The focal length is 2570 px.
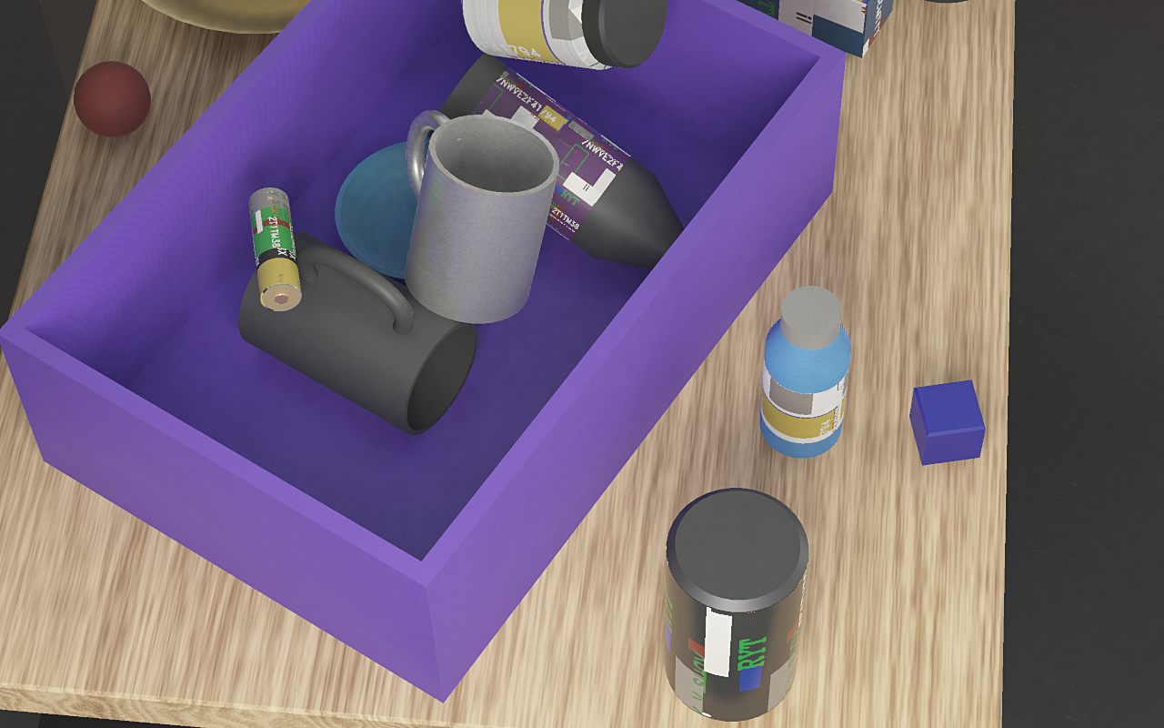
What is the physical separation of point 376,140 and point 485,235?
8.05 inches

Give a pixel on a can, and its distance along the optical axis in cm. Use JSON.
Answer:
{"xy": [734, 602], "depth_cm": 117.2}

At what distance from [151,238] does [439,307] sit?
0.15 meters

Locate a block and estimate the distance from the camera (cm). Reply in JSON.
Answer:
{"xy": [947, 422], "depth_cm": 132.9}

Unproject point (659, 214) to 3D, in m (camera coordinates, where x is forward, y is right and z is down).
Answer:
(1.385, 0.042, -0.081)

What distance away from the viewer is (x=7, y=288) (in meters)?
1.94

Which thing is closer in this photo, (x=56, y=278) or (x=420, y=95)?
(x=56, y=278)

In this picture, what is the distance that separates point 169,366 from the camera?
1.39 m

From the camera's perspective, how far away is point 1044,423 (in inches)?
88.78

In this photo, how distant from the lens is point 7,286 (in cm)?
193.7

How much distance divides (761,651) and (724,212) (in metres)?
0.23

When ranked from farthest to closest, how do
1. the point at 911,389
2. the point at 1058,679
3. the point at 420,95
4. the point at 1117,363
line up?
1. the point at 1117,363
2. the point at 1058,679
3. the point at 420,95
4. the point at 911,389

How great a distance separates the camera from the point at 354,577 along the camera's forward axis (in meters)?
1.22

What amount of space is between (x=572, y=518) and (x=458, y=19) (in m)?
0.36

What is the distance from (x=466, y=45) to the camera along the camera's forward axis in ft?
4.97

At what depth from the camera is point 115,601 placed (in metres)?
1.32

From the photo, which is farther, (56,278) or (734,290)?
(734,290)

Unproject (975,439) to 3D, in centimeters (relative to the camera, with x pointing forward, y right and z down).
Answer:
(133.5, 20.4, 3.9)

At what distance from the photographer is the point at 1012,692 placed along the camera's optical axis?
211.2 centimetres
